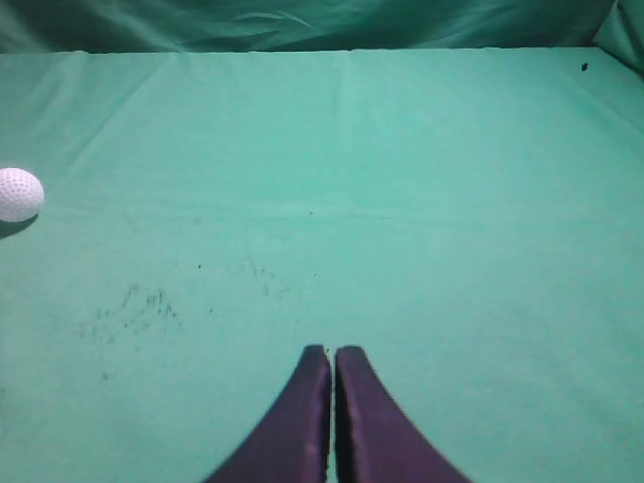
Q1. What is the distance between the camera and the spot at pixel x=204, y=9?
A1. 67.1 centimetres

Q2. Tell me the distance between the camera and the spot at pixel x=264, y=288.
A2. 33.1 centimetres

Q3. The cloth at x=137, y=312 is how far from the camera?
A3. 32.2 centimetres

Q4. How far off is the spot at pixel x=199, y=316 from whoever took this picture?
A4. 31.6 centimetres

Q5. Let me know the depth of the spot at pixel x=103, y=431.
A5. 26.1 centimetres

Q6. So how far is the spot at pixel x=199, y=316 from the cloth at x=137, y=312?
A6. 3.9 centimetres

